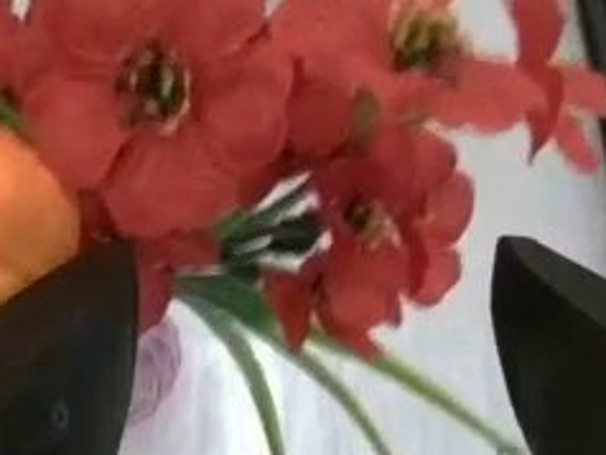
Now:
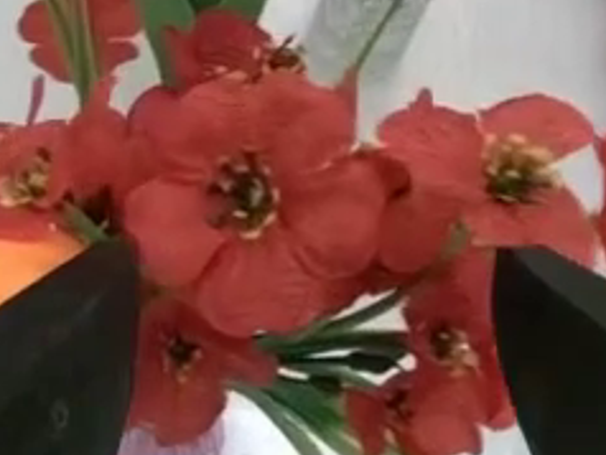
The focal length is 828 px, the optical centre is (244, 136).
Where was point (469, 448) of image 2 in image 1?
[388, 318]
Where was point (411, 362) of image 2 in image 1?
[327, 239]
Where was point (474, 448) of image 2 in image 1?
[394, 318]
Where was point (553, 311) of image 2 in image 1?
on the gripper
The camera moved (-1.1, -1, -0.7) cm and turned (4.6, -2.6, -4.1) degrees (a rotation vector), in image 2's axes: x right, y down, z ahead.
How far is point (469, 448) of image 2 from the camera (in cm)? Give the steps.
In image 1: (388, 318)
Lens distortion: small
With the camera's turn undone = (388, 318) rotated by (-4.6, 2.6, 4.1) degrees = (414, 403)
Disparity in x = 414 - 469 = -55 px
Pixels from centre = 414 - 244 = 170 px
Depth = (focal length × move right - pixels from centre × move ahead) / disparity = (828 × (-1.1) - 170 × (-0.7)) / (-55) = (-910.8 - (-119)) / (-55) = -791.8 / (-55) = 14.4 cm
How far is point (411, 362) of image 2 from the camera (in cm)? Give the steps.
In image 1: (327, 239)
Lens distortion: small
With the camera's turn undone = (327, 239) rotated by (-4.6, 2.6, 4.1) degrees = (356, 315)
Disparity in x = 356 - 411 = -55 px
Pixels from centre = 356 - 244 = 112 px
Depth = (focal length × move right - pixels from centre × move ahead) / disparity = (828 × (-1.1) - 112 × (-0.7)) / (-55) = (-910.8 - (-78.4)) / (-55) = -832.4 / (-55) = 15.1 cm
